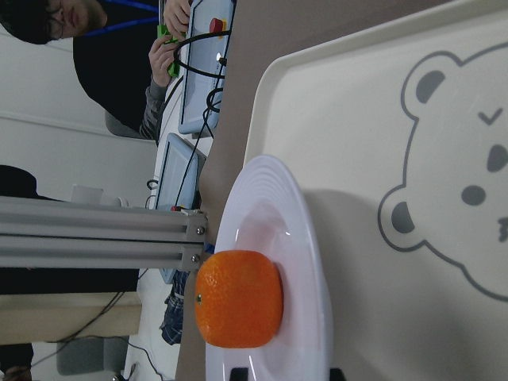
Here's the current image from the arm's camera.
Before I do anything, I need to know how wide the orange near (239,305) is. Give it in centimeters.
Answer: 5
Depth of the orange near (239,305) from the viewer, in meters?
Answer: 0.21
